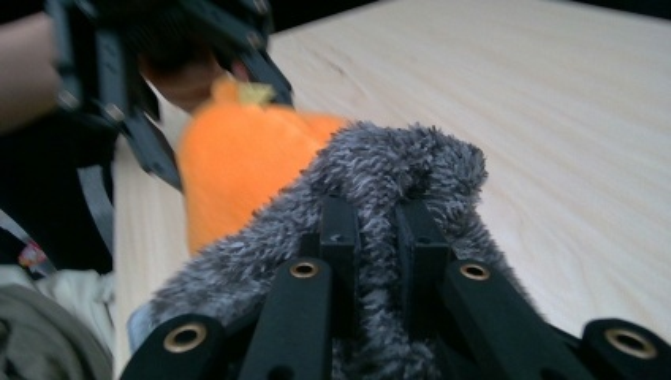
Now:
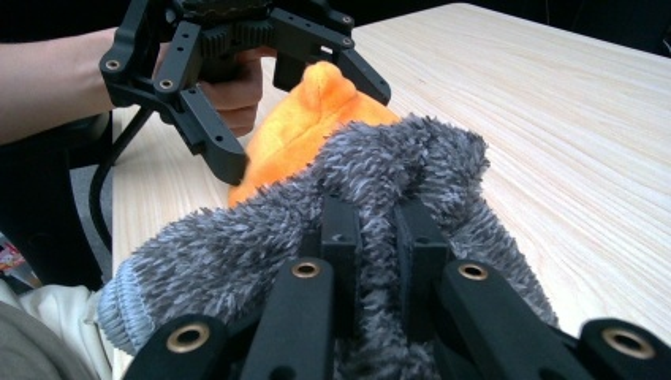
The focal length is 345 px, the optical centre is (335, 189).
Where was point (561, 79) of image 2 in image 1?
[556, 50]
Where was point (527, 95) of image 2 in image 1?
[521, 67]
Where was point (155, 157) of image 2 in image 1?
hidden
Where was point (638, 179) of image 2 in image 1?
[628, 143]
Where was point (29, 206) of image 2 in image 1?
[40, 197]
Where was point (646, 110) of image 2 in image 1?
[642, 75]
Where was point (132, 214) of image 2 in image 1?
[132, 197]
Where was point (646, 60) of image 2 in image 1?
[646, 25]
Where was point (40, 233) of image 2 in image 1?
[53, 223]
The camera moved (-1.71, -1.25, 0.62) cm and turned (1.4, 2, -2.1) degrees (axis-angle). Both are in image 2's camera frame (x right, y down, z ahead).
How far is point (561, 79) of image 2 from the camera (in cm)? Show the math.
Same point in image 1: (556, 50)
Lens distortion: small
Corrected for the turn = (556, 50) rotated by (-1.4, -2, 2.1) degrees = (542, 70)
Parallax in x = 542 − 561 = -19 px
Pixels from centre = 542 − 335 = 207 px
Depth = (focal length × move right − pixels from centre × move ahead) ÷ parallax = (345 × (-1.71) − 207 × 0.62) ÷ (-19) = (-589.95 − 128.34) ÷ (-19) = -718.29 ÷ (-19) = 37.8 cm
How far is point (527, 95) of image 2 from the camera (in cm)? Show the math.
Same point in image 1: (521, 67)
Lens distortion: small
Corrected for the turn = (521, 67) rotated by (-1.4, -2, 2.1) degrees = (508, 85)
Parallax in x = 508 − 527 = -19 px
Pixels from centre = 508 − 335 = 173 px
Depth = (focal length × move right − pixels from centre × move ahead) ÷ parallax = (345 × (-1.71) − 173 × 0.62) ÷ (-19) = (-589.95 − 107.26) ÷ (-19) = -697.21 ÷ (-19) = 36.7 cm
